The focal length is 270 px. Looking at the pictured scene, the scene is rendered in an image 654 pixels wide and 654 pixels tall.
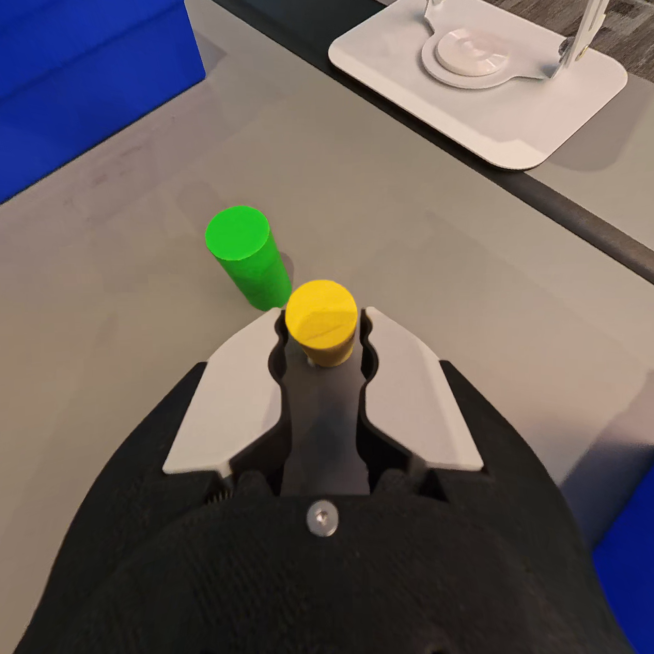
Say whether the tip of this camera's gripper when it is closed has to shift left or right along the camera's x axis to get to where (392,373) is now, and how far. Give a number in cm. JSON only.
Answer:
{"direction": "right", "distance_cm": 2.2}

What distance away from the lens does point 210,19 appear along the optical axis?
29.6 cm

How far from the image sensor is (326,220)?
203 mm

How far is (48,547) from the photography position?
5.63 inches

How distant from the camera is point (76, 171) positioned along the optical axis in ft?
0.760

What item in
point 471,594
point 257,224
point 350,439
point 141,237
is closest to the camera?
point 471,594

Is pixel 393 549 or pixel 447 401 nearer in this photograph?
pixel 393 549

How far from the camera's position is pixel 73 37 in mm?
187

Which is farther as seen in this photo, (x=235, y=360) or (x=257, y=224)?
(x=257, y=224)

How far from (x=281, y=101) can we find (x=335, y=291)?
234 mm

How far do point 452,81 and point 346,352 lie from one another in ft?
0.848

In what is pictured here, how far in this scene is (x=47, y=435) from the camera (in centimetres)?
16.2

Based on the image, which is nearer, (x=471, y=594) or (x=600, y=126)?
(x=471, y=594)

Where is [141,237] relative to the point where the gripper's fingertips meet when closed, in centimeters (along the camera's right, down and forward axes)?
(-13.8, -6.0, 6.1)

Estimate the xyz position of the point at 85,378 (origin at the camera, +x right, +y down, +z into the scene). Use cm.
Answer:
(-15.2, 3.3, 17.2)

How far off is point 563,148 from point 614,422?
0.205 meters

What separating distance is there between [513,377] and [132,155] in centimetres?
33.5

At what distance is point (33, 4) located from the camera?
16.7cm

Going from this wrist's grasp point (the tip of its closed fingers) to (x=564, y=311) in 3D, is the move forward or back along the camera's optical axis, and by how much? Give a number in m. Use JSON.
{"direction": "forward", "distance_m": 0.026}

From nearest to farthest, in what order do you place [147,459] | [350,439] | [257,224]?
1. [147,459]
2. [257,224]
3. [350,439]

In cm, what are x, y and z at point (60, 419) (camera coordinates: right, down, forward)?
(-16.0, 5.5, 16.5)

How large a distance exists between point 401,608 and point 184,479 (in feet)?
0.156

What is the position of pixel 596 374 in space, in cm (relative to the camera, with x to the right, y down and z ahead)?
(15.5, 2.7, 15.8)

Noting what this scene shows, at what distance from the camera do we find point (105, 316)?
18.6cm

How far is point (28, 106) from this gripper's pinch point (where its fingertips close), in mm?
264

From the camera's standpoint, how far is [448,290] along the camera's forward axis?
180 millimetres

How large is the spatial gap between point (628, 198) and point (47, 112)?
429mm
